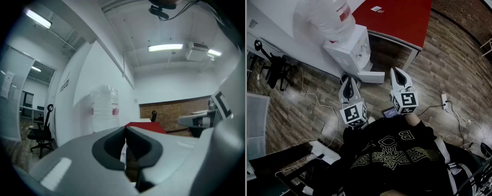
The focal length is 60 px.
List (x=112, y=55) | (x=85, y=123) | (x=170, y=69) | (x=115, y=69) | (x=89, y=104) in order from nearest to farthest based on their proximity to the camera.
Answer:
(x=85, y=123) → (x=89, y=104) → (x=112, y=55) → (x=115, y=69) → (x=170, y=69)

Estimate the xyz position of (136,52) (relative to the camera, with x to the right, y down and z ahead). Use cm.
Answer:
(47.4, -165.9, 174.5)

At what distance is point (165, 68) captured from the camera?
2.295 m

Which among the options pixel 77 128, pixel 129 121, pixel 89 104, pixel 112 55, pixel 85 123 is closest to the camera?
pixel 77 128

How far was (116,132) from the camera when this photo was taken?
0.269 ft

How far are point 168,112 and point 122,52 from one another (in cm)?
285.2

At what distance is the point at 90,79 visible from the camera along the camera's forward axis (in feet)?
1.839

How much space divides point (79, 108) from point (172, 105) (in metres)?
2.970

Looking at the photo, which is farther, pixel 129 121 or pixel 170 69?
pixel 170 69

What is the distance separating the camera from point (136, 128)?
9.4 centimetres

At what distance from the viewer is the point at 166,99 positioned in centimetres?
207.4

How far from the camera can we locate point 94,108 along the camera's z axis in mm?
416

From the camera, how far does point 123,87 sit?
4.699ft

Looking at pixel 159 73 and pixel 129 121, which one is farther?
pixel 159 73

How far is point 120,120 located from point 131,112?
786 millimetres

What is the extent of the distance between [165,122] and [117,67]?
2.691 meters

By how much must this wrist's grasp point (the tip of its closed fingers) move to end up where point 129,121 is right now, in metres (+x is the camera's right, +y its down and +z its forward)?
(0.146, 0.623, 1.456)

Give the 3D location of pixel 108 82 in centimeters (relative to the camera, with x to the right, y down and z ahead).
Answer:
(-24.2, -23.8, 85.7)

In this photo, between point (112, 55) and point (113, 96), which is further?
point (112, 55)

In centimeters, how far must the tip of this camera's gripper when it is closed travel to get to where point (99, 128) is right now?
38.8

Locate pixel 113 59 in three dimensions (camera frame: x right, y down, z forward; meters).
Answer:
(-0.215, -0.783, 1.026)

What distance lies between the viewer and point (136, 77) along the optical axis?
272.7 centimetres

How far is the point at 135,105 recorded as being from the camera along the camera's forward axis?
2.430 metres

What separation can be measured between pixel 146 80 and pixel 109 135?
2.809m

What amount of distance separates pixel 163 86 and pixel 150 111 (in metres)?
1.234

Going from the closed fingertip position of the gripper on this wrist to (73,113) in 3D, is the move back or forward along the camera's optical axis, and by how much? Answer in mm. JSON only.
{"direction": "forward", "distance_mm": 263}

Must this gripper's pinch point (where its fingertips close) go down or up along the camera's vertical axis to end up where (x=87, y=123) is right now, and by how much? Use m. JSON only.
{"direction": "down", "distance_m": 0.188}
